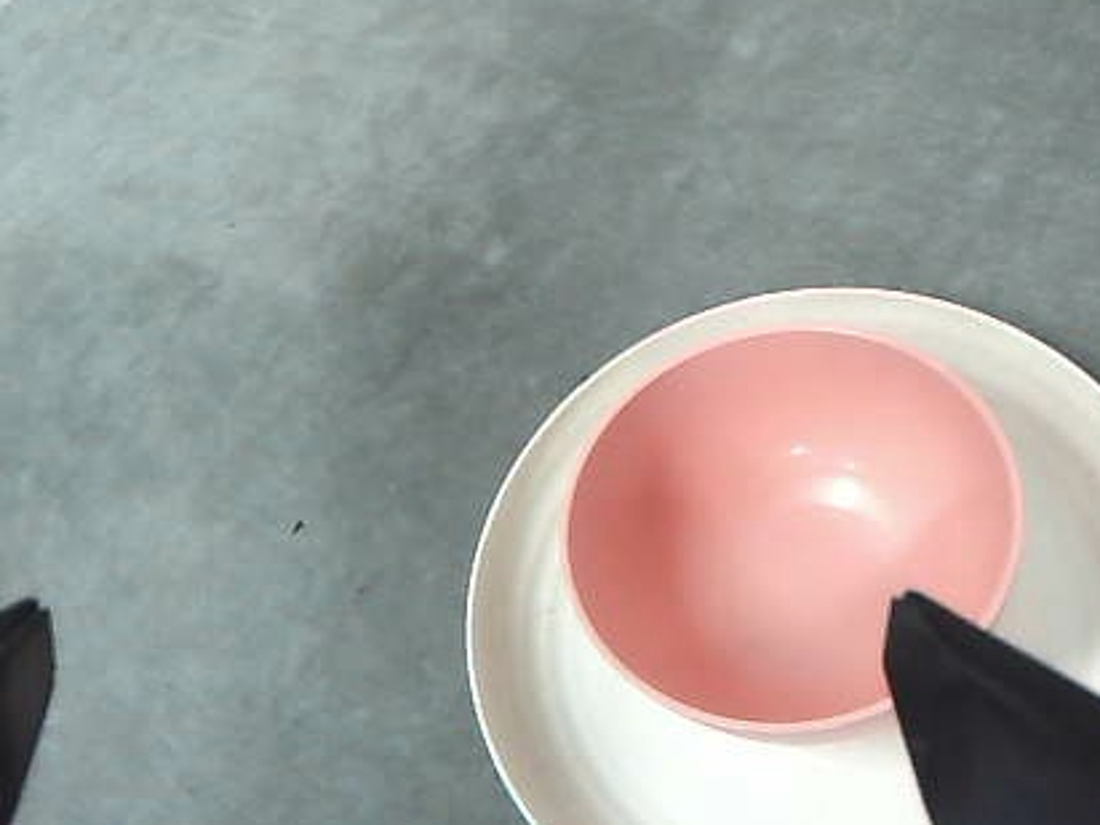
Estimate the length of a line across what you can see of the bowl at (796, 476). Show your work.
Real size ≈ 11.8 cm
Opposite edges: (621, 666), (960, 381)
Apparent size = √((960 − 621)² + (666 − 381)²) = 443 px
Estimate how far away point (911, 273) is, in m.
0.414
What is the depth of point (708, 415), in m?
0.369
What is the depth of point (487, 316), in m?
0.479
